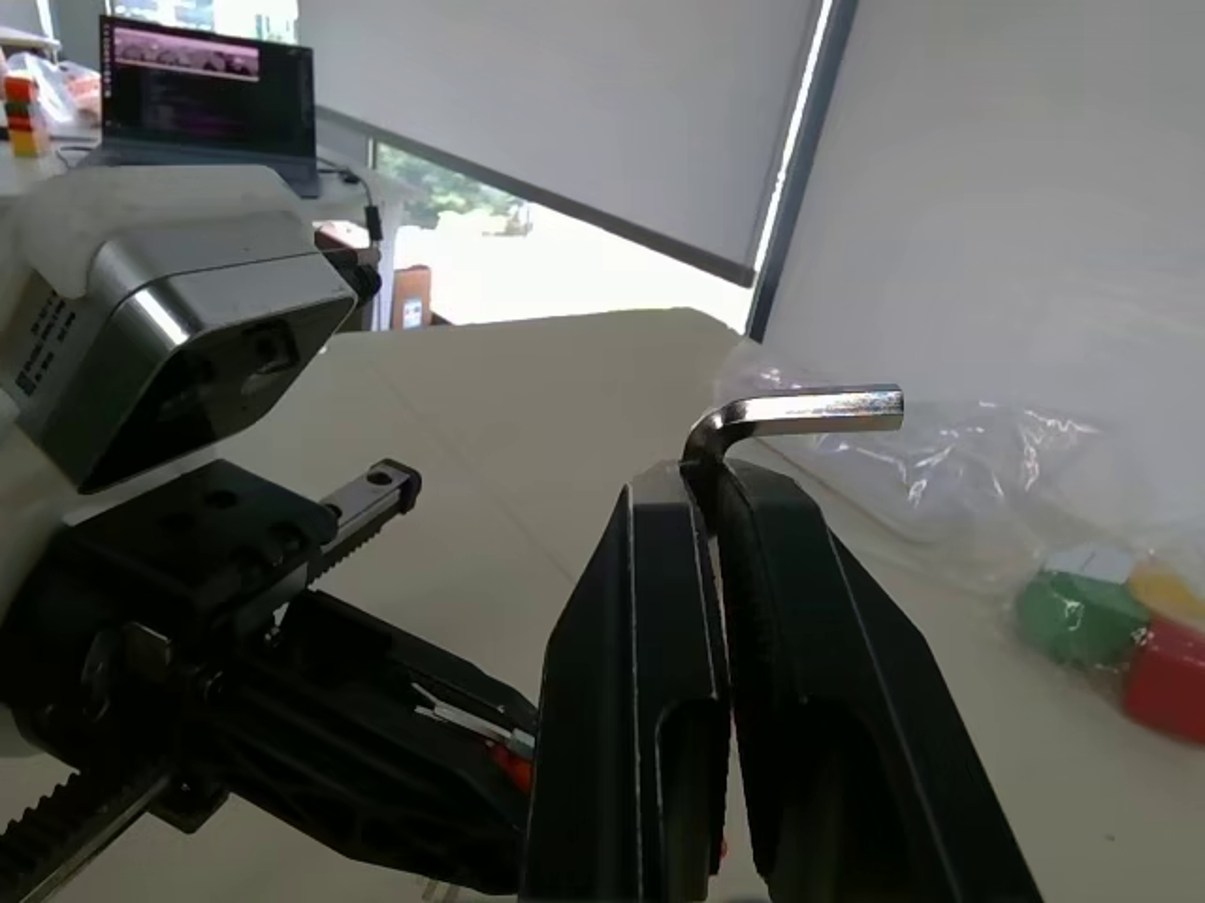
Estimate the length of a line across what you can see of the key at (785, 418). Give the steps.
Physical size ≈ 2.6 cm
Endpoints: (689, 435), (903, 399)
Size in pixels = √((903 − 689)² + (435 − 399)²) = 217 px
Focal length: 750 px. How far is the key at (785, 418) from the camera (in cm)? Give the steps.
Distance from the camera = focal length × physical size / size in pixels = 750 × 2.6 / 217 = 9.0 cm
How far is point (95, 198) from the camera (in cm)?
9.7
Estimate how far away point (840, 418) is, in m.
0.090
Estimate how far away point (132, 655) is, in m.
0.116
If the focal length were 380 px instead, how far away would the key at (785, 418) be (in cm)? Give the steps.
Distance from the camera = focal length × physical size / size in pixels = 380 × 2.6 / 217 = 4.6 cm
